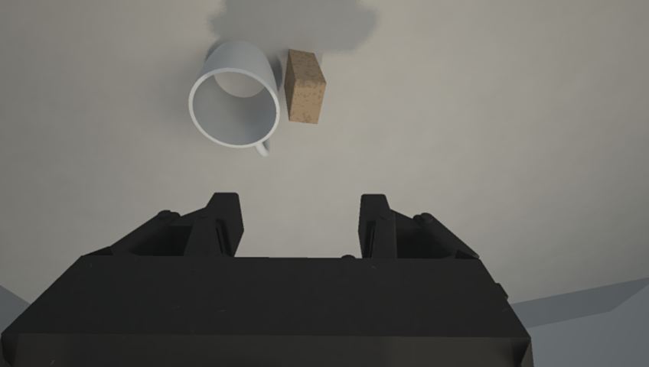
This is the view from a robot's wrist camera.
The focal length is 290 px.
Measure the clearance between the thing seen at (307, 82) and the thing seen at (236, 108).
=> 1.1 cm
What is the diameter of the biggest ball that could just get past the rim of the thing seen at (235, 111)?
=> 7.4 cm
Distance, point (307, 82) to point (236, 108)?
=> 11.2 cm
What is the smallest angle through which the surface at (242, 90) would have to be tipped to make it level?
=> 0 degrees
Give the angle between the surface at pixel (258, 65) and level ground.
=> 88 degrees
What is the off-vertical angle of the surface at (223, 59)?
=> 1 degree
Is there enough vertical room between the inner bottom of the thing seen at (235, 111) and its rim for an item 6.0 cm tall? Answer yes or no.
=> Yes
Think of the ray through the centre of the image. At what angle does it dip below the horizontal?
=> 47 degrees
